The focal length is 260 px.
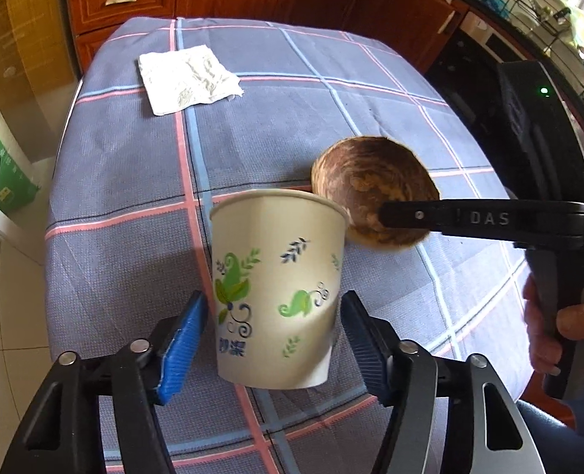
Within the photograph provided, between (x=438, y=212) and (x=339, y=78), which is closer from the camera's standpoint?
(x=438, y=212)

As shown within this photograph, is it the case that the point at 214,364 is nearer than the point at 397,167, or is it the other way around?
the point at 214,364

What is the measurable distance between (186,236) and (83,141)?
136mm

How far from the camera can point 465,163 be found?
31.0 centimetres

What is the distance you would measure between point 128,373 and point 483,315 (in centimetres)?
29.2

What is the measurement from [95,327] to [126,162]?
123 mm

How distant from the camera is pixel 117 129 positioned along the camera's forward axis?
174mm

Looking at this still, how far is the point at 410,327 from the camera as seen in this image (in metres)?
0.178

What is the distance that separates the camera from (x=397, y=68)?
391mm

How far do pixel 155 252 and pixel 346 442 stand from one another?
178mm

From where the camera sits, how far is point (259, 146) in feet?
0.670

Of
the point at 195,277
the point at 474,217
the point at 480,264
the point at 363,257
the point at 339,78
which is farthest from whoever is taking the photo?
the point at 339,78

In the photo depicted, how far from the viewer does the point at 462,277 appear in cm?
21.6

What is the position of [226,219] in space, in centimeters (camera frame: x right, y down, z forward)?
(-2.7, -0.7, 10.5)

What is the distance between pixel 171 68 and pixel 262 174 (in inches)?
6.88

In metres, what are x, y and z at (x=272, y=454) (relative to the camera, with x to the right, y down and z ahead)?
(-0.009, 0.133, 0.118)

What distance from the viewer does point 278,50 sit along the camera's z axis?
29.0 cm

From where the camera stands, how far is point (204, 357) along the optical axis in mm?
132

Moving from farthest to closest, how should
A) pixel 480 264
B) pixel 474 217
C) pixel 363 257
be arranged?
1. pixel 480 264
2. pixel 363 257
3. pixel 474 217

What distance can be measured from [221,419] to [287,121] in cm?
24.2

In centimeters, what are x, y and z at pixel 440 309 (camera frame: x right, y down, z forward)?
(12.9, 6.3, 19.3)

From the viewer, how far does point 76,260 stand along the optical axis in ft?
0.416

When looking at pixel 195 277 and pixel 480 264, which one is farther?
pixel 480 264
